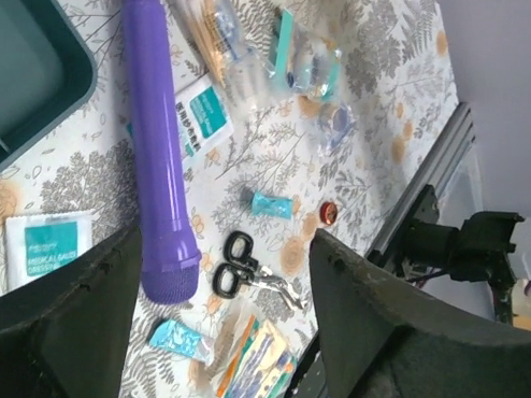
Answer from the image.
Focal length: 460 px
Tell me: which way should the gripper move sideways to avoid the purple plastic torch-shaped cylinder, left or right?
right
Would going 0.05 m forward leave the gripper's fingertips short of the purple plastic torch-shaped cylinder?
yes
